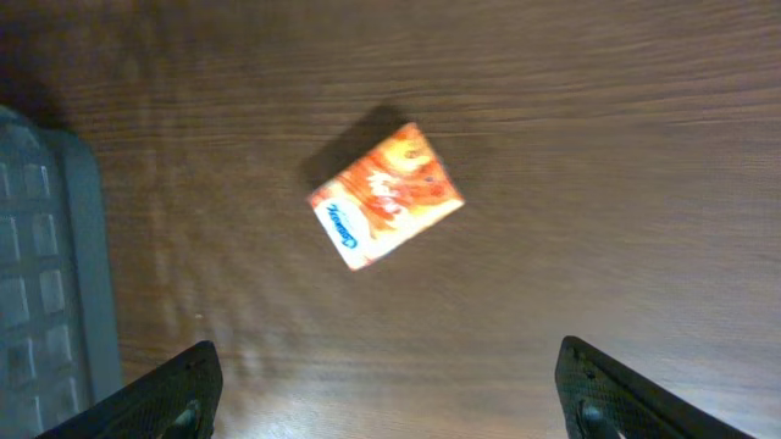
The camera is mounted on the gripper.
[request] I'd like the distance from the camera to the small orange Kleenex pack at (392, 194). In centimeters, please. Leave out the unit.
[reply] 21.5
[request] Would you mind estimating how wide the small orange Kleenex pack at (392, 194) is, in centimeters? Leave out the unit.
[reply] 5.2
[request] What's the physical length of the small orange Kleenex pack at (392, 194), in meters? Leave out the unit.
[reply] 0.074
